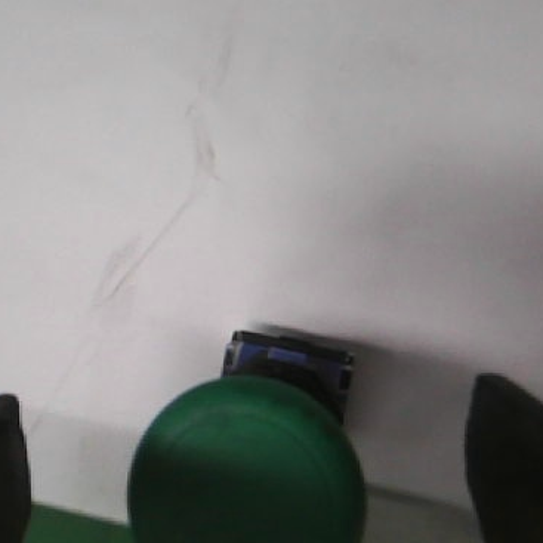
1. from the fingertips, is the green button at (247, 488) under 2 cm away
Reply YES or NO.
YES
